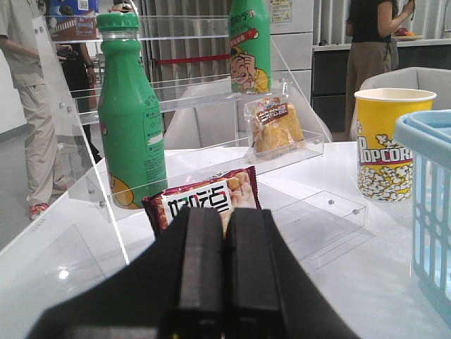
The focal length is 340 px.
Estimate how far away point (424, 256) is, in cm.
36.6
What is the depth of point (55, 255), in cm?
48.6
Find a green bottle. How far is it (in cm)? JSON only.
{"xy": [129, 105], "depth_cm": 35.2}
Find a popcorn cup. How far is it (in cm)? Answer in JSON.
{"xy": [384, 176], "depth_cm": 57.1}
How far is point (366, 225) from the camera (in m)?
0.518
